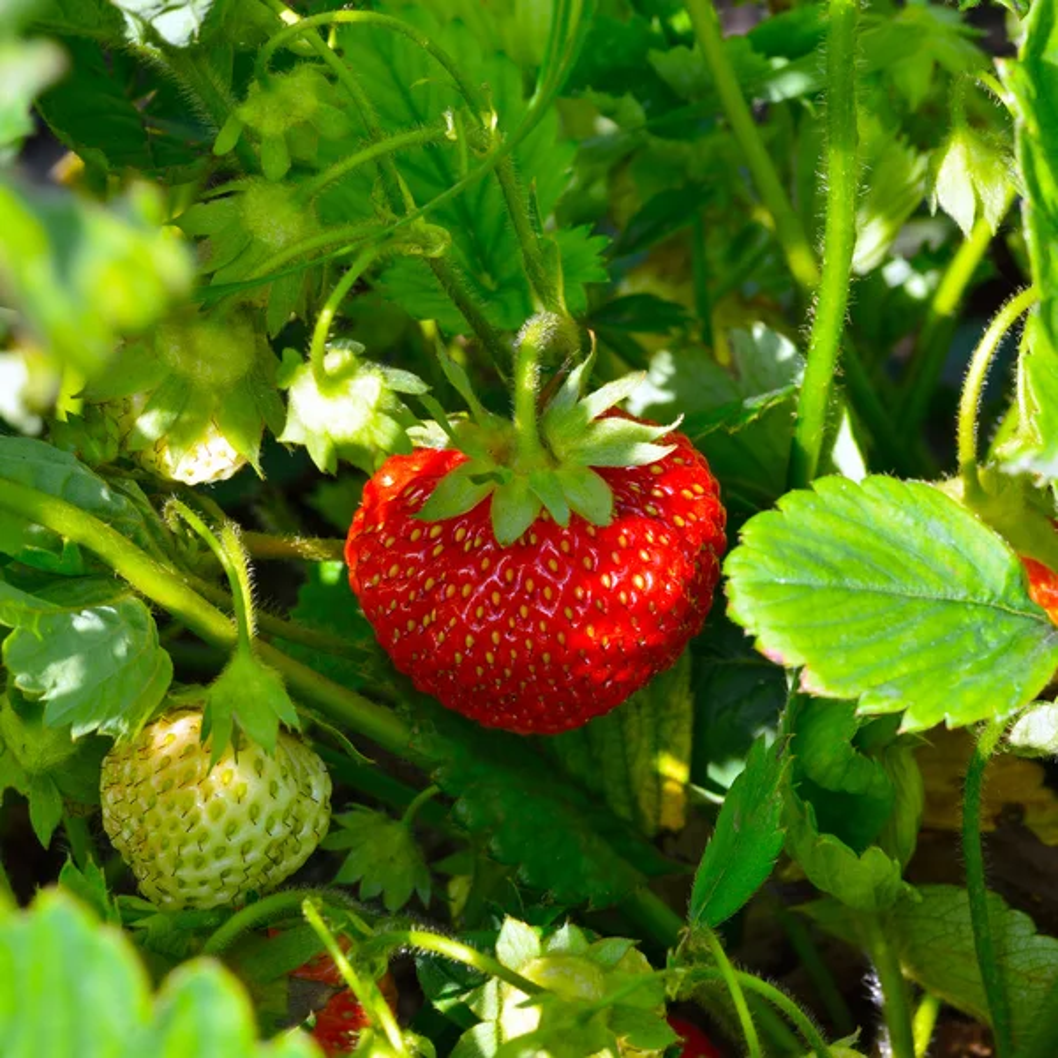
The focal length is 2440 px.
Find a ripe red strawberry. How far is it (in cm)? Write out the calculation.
Location: (540, 584)
Edge pixels: (364, 609), (716, 563)
Size in pixels = sqrt((716 - 364)^2 + (609 - 563)^2) = 355 px
Real size ≈ 3.6 cm
Distance from the camera = focal length * real size / size in pixels = 2440 * 3.6 / 355 = 24.7 cm
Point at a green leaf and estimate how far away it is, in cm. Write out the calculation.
Location: (743, 840)
Edge pixels: (711, 926), (778, 746)
Size in pixels = sqrt((778 - 711)^2 + (926 - 746)^2) = 192 px
Real size ≈ 1.8 cm
Distance from the camera = focal length * real size / size in pixels = 2440 * 1.8 / 192 = 22.9 cm
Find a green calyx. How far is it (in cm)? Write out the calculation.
Location: (545, 443)
Edge pixels: (427, 521), (640, 374)
Size in pixels = sqrt((640 - 427)^2 + (521 - 374)^2) = 259 px
Real size ≈ 2.6 cm
Distance from the camera = focal length * real size / size in pixels = 2440 * 2.6 / 259 = 24.5 cm
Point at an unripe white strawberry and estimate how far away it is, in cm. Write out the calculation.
Location: (212, 813)
Edge pixels: (103, 806), (328, 819)
Size in pixels = sqrt((328 - 103)^2 + (819 - 806)^2) = 225 px
Real size ≈ 2.2 cm
Distance from the camera = focal length * real size / size in pixels = 2440 * 2.2 / 225 = 23.9 cm
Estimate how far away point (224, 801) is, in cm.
23.6
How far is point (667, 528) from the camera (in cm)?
24.8
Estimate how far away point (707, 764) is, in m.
0.283
